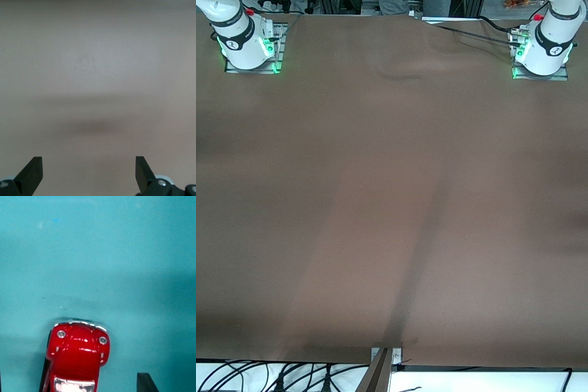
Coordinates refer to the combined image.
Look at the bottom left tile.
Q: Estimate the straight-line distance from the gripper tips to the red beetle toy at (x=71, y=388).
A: 0.7 cm
